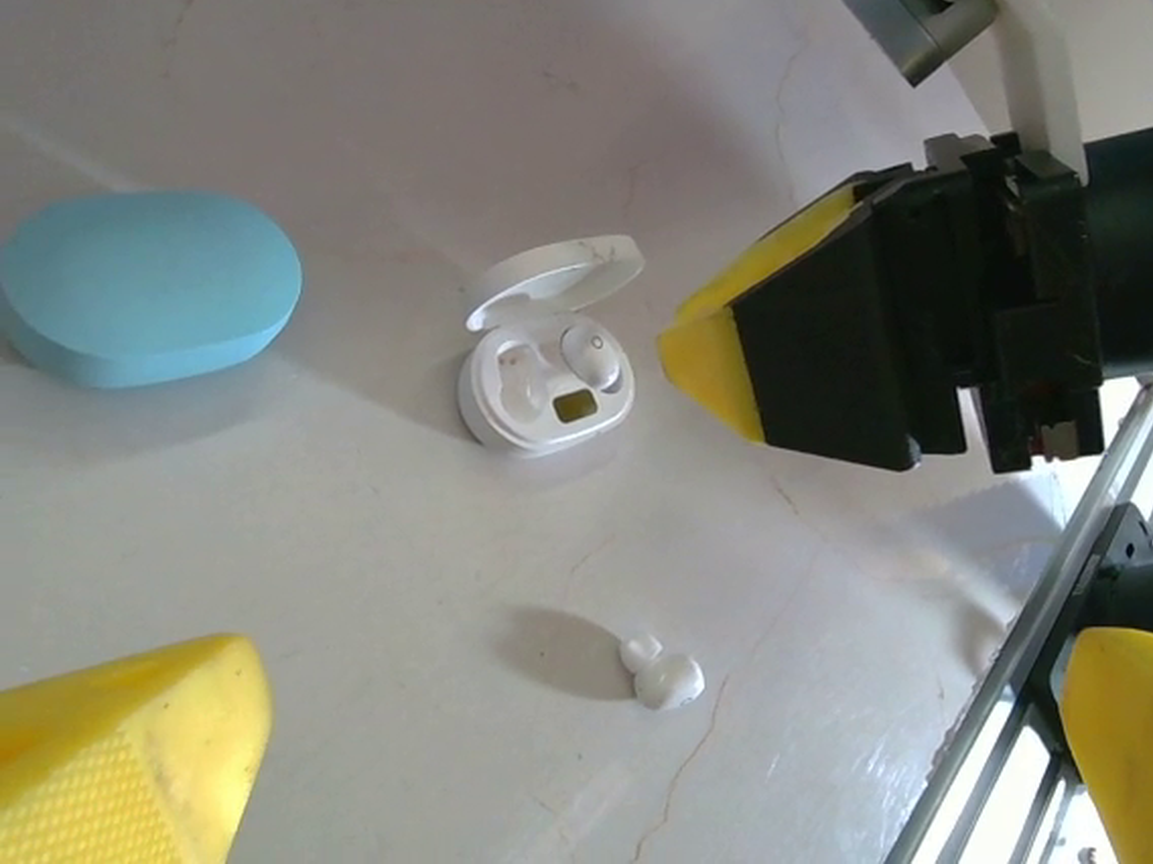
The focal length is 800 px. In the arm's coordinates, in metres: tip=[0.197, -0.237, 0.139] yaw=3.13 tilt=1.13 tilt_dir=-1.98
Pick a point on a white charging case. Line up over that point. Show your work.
White charging case: pixel (524, 406)
Going straight down, the gripper lands at: (319, 758)
Offset right in the image ≈ 0.033 m
Offset up in the image ≈ 0.092 m
Image right, in the arm's axes = (cos(yaw), sin(yaw)) = (cos(3.13), sin(3.13)) = (-1.000, 0.012)
Image up, in the arm's axes = (-sin(yaw), cos(yaw)) = (-0.012, -1.000)
Move = offset right × image right + offset up × image up = 0.033 × (-1.000, 0.012) + 0.092 × (-0.012, -1.000) = (-0.034, -0.092) m
New position = tip + move = (0.197, -0.237) + (-0.034, -0.092) = (0.163, -0.329) m
Distance to move = √((-0.034)² + (-0.092)²) = 0.098 m
Lined up already (within 0.02 m)? 0.098 ≥ 0.02, so no
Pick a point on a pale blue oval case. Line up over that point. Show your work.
Pale blue oval case: pixel (143, 286)
Going straight down, the gripper lands at: (319, 758)
Offset right in the image ≈ -0.065 m
Offset up in the image ≈ 0.087 m
Image right, in the arm's axes = (cos(yaw), sin(yaw)) = (cos(3.13), sin(3.13)) = (-1.000, 0.012)
Image up, in the arm's axes = (-sin(yaw), cos(yaw)) = (-0.012, -1.000)
Move = offset right × image right + offset up × image up = -0.065 × (-1.000, 0.012) + 0.087 × (-0.012, -1.000) = (0.064, -0.088) m
New position = tip + move = (0.197, -0.237) + (0.064, -0.088) = (0.261, -0.325) m
Distance to move = √(0.064² + (-0.088)²) = 0.109 m
Lined up already (within 0.02 m)? 0.109 ≥ 0.02, so no
